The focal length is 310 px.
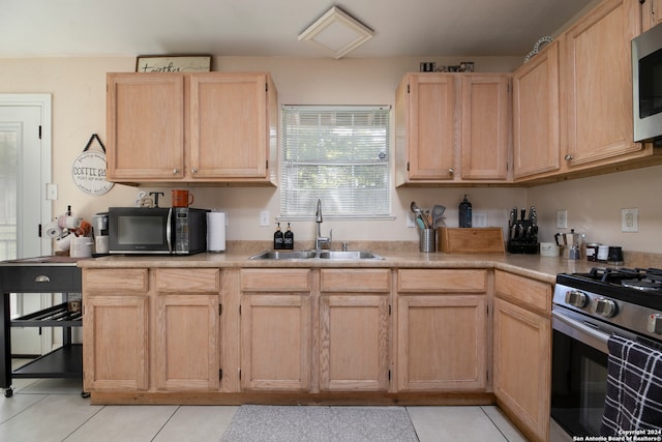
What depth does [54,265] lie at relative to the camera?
199cm

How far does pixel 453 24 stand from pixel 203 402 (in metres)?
3.03

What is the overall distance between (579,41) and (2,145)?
4.15m

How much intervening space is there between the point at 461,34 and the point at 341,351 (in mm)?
2388

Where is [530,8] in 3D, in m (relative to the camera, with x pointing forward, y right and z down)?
(2.04, 1.29, -1.38)

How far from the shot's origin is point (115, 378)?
1935mm

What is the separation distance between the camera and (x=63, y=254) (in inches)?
97.9

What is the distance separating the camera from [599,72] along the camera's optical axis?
5.01 feet

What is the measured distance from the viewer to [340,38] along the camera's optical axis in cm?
230

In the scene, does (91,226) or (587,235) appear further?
(91,226)

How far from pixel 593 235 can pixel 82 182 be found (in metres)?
3.79

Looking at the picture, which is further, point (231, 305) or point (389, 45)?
point (389, 45)

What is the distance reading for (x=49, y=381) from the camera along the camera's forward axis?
7.39 ft

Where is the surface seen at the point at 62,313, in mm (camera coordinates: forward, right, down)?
(2277, -1951, 669)

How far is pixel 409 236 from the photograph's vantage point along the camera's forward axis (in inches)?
103

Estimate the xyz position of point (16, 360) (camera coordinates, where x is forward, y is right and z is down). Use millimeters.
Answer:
(2561, -2575, 1141)

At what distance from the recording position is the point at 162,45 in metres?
2.45

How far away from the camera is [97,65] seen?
2613 mm

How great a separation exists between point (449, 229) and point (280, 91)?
1.75 m

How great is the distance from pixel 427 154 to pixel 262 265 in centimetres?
139
